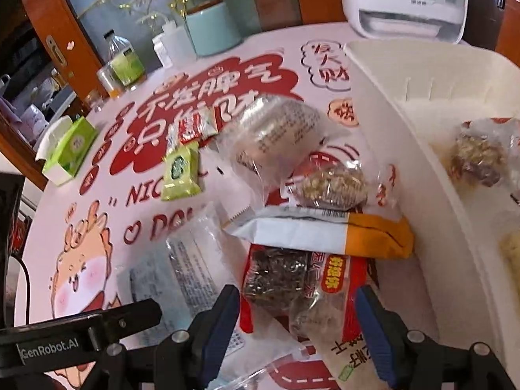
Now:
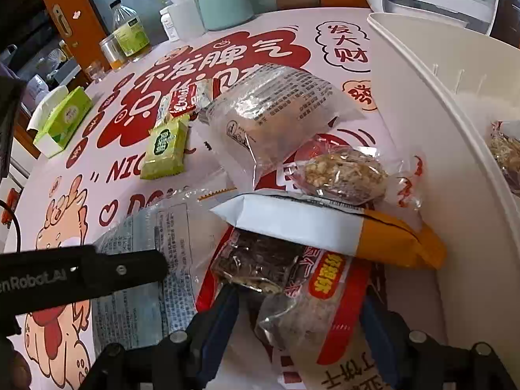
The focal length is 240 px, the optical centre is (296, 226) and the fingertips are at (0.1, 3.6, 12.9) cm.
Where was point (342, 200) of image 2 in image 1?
[334, 207]
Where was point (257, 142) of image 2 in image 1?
[263, 167]
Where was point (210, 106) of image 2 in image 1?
[219, 136]
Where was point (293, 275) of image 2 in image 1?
[307, 280]
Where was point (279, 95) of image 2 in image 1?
[277, 125]
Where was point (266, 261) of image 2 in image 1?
[283, 273]
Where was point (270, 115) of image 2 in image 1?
[271, 143]
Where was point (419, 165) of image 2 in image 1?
[393, 171]
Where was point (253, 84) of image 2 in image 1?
[253, 116]
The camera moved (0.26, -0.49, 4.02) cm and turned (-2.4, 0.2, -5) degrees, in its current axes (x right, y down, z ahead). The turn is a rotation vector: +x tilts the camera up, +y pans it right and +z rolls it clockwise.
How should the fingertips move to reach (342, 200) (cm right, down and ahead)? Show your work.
Match in image 1: (334, 207)
Lens distortion: small
Corrected for the turn = (334, 207) rotated by (2.4, -0.2, 5) degrees = (335, 200)
Shift in x = 335 - 342 = -7 px, too small to triangulate
Estimated depth ≈ 13.6 cm
Right of the camera = (x - centre x) * depth / focal length = (342 - 296) * 13.6 / 240 = 2.6 cm
Down from the camera = (y - centre y) * depth / focal length = (200 - 226) * 13.6 / 240 = -1.5 cm
From the fingertips = (right, down, depth) - fingertips = (2.6, -1.5, 13.6) - (0.1, 3.6, 12.9) = (2.5, -5.1, 0.7) cm
Between the fingers? no
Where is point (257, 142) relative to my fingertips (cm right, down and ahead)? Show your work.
Match in image 1: (263, 167)
Lens distortion: small
Corrected for the turn = (263, 167) rotated by (2.4, -0.2, 5) degrees = (268, 153)
Shift in x = 268 - 257 = 11 px
Pixels from centre = 268 - 296 = -28 px
Depth = (focal length * move right - pixels from centre * move ahead) / shift = (240 * 0.26 - (-28) * 4.02) / 11 = (62.4 - (-112.56)) / 11 = 174.96 / 11 = 15.9 cm
Right of the camera ≈ -2.8 cm
Down from the camera ≈ -5.9 cm
From the fingertips = (right, down, depth) - fingertips = (-2.8, -5.9, 15.9) - (0.1, 3.6, 12.9) = (-2.9, -9.5, 3.0) cm
Between the fingers? no
